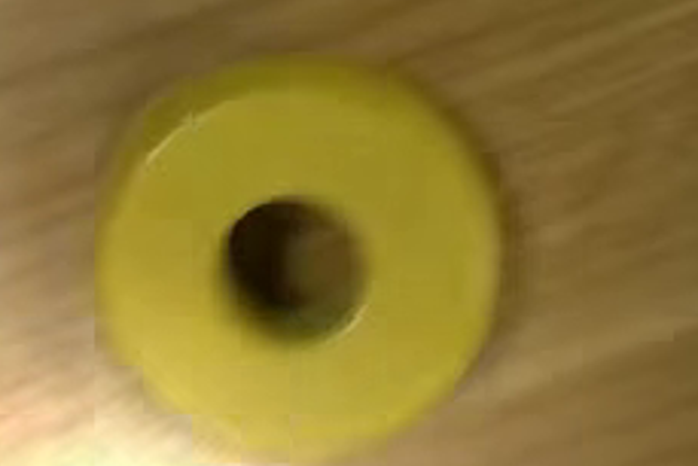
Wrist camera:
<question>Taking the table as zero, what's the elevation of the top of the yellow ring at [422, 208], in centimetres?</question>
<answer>2.0cm.</answer>
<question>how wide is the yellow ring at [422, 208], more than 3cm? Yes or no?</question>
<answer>Yes.</answer>
